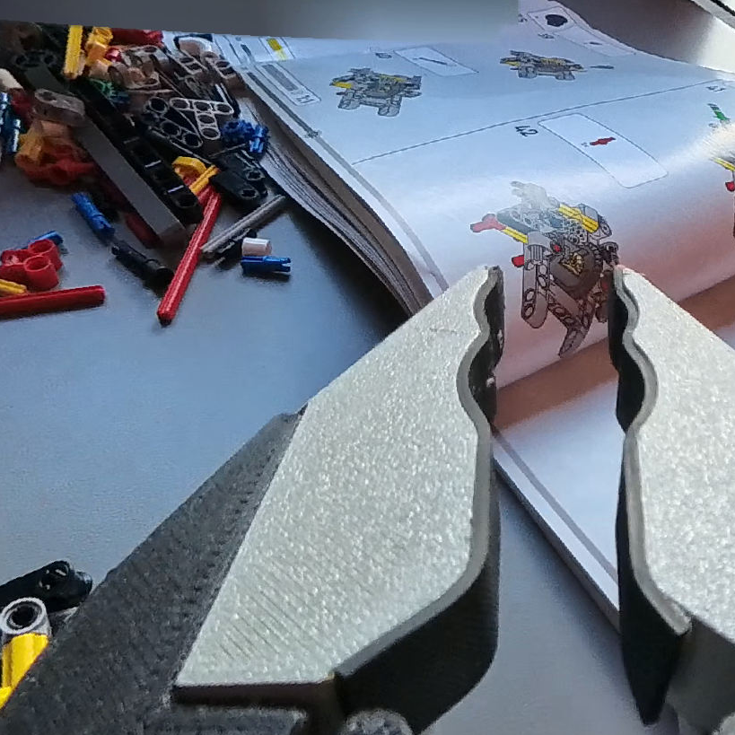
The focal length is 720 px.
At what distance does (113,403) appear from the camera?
22.9 cm

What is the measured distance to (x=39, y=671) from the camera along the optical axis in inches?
2.95

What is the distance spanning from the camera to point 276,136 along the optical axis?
0.31 metres

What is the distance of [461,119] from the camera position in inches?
10.54

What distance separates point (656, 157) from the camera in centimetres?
22.8

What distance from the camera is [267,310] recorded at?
0.25 meters

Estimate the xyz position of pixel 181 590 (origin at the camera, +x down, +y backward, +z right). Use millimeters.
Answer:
(22, -80, -16)

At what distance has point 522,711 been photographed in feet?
0.54

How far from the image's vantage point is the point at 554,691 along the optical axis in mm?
165

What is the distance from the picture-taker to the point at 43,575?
0.581 feet
